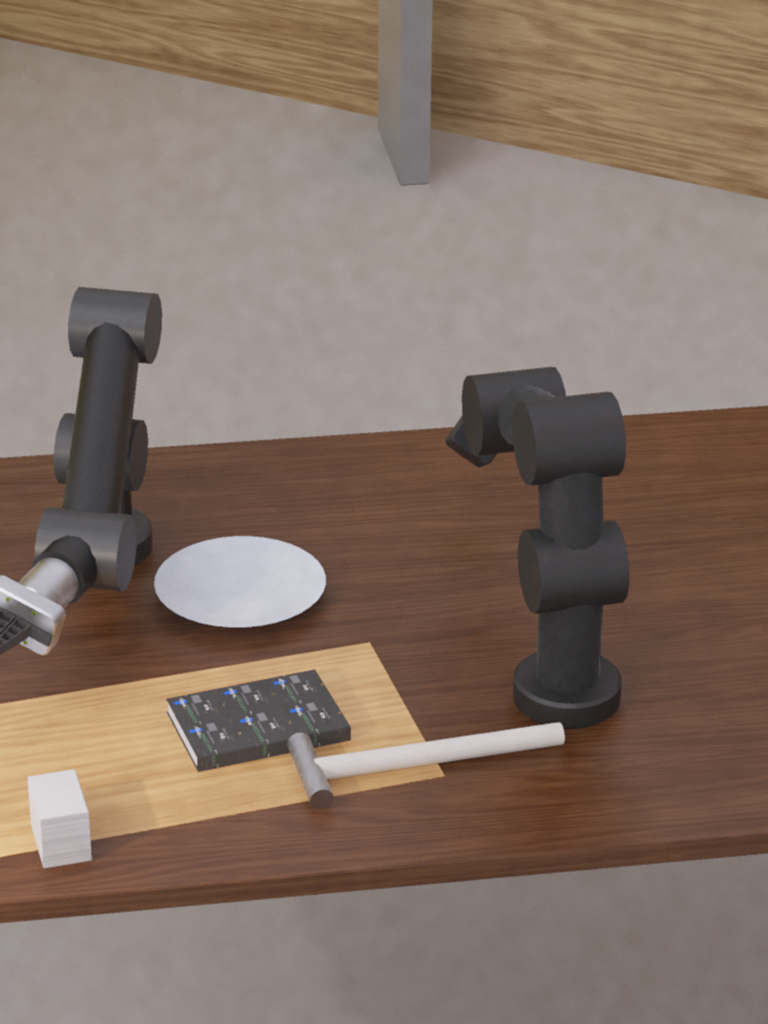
Operator: Distance, the book at (256, 719) to the hammer at (409, 756)? Spell it out.
Robot: Nineteen centimetres.
Operator: Between the block at (59, 818) and the plate at (240, 581), how far is it? Spell it out.
Robot: Fifty-nine centimetres.
Operator: i need the depth for the spot at (372, 693)
Spell it out.
Robot: Three hundred fifteen centimetres.
Operator: Which of the plate at (240, 581) or the block at (59, 818) is the shorter distance from the camera?
Robot: The block.
Operator: The hammer at (409, 756) — depth? Spell it out.
Robot: Three hundred one centimetres.
Operator: How much distance separates the camera from the book at (256, 719)? Spell it out.
Robot: Three hundred seven centimetres.
Operator: Depth of the spot at (114, 405) from the viewer? Spell it out.
Robot: Three hundred twenty-three centimetres.
